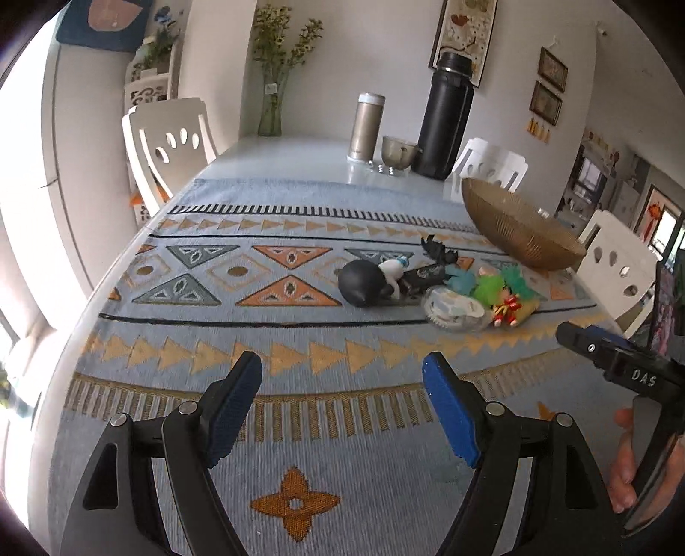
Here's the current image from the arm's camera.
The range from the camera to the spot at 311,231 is 30.6 cm.
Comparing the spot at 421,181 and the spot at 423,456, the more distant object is the spot at 421,181.
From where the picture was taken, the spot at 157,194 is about 46.1 cm away.
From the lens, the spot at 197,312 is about 18.3 cm away.
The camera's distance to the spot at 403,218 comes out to 38.1 cm.
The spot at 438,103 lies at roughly 53.2 cm from the camera.
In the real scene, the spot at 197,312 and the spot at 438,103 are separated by 71.3 cm, point to point.
